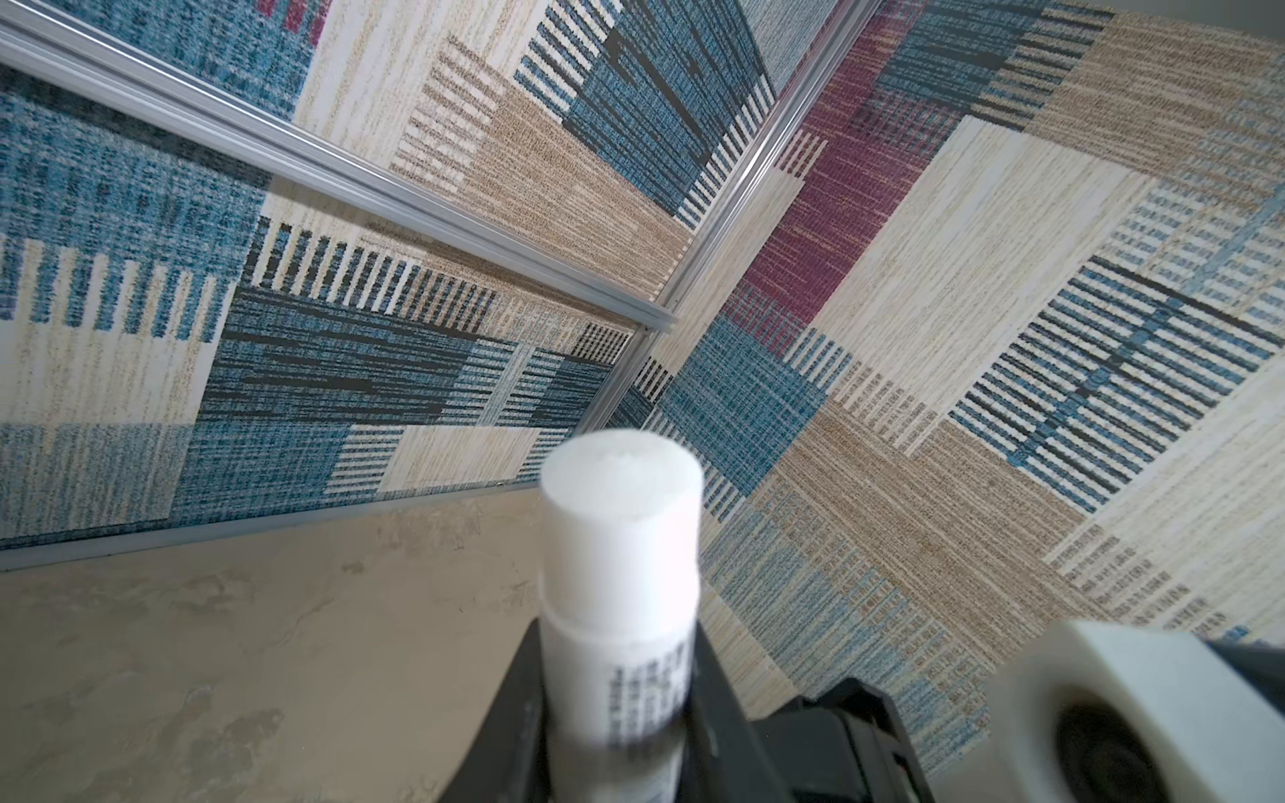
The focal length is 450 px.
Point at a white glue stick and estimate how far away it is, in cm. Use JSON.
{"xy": [622, 483], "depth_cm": 6.3}
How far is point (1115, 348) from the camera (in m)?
0.480
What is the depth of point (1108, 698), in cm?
7.3
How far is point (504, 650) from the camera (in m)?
0.540
